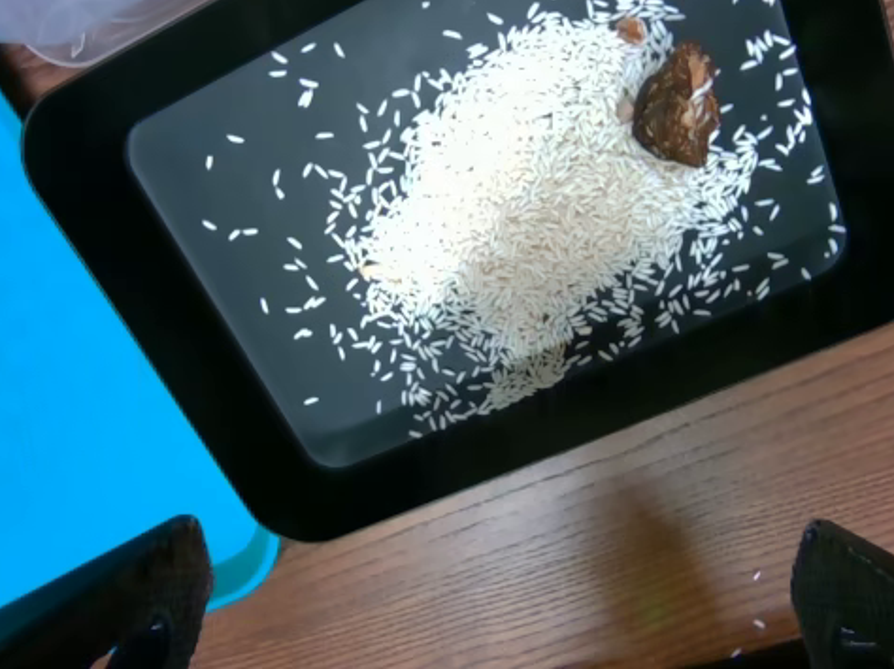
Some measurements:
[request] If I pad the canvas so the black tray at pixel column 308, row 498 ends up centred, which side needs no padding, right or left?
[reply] Right
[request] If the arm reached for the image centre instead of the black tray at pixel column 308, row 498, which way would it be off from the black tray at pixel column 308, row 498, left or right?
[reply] Right
